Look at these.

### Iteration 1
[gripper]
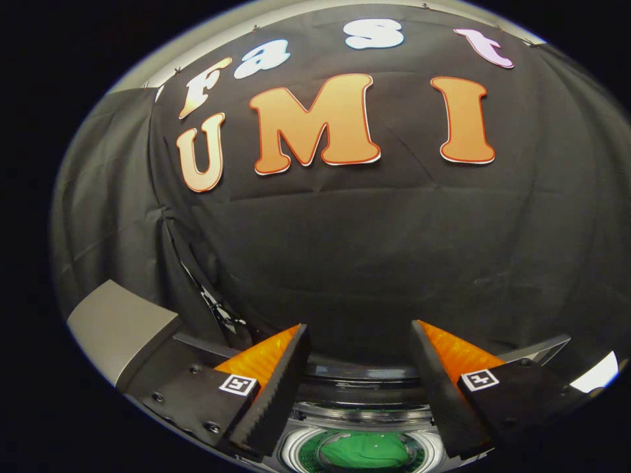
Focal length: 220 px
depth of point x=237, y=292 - 972 mm
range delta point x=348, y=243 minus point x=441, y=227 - 120 mm
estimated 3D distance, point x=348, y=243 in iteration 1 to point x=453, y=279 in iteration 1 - 359 mm

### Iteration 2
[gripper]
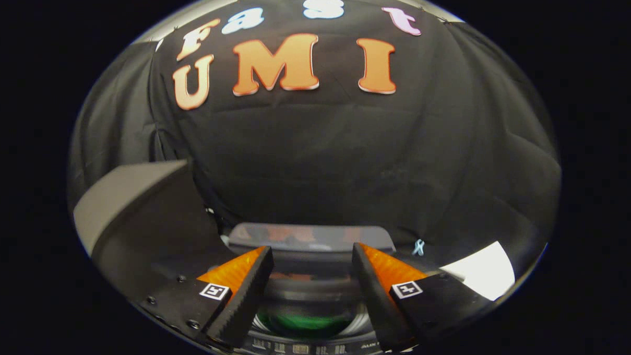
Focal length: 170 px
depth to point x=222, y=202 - 988 mm
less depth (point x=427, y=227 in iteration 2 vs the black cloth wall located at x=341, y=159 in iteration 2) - The black cloth wall located at x=341, y=159 in iteration 2
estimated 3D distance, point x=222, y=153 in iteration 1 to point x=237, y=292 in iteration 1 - 704 mm
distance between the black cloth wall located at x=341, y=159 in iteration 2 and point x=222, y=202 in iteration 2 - 800 mm
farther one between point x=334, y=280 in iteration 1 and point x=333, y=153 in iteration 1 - Point x=334, y=280 in iteration 1
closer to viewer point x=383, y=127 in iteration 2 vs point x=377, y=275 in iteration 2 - Point x=377, y=275 in iteration 2
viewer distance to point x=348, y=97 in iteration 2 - 623 mm
